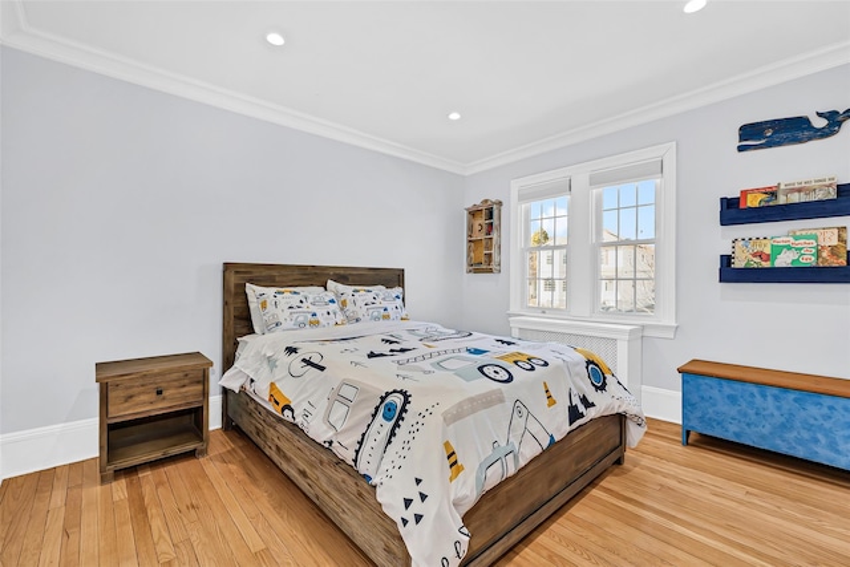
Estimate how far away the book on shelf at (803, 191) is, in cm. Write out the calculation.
Edges: (777, 194), (837, 187)
True span ≈ 38.8 cm
Apparent span = √((837 − 777)² + (194 − 187)²) = 60 px
Focal length ≈ 400 px
Depth = focal length × true span / apparent span = 400 × 38.8 / 60 = 258.7 cm
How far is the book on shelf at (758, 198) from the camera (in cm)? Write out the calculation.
Edges: (738, 200), (777, 195)
True span ≈ 26.9 cm
Apparent span = √((777 − 738)² + (200 − 195)²) = 39 px
Depth = focal length × true span / apparent span = 400 × 26.9 / 39 = 275.9 cm
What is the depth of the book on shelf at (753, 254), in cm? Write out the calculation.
Edges: (731, 252), (770, 252)
True span ≈ 27.1 cm
Apparent span = 770 − 731 = 39 px
Depth = focal length × true span / apparent span = 400 × 27.1 / 39 = 277.9 cm
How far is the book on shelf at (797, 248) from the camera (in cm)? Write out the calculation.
Edges: (770, 250), (817, 250)
True span ≈ 30.9 cm
Apparent span = 817 − 770 = 47 px
Depth = focal length × true span / apparent span = 400 × 30.9 / 47 = 263.0 cm
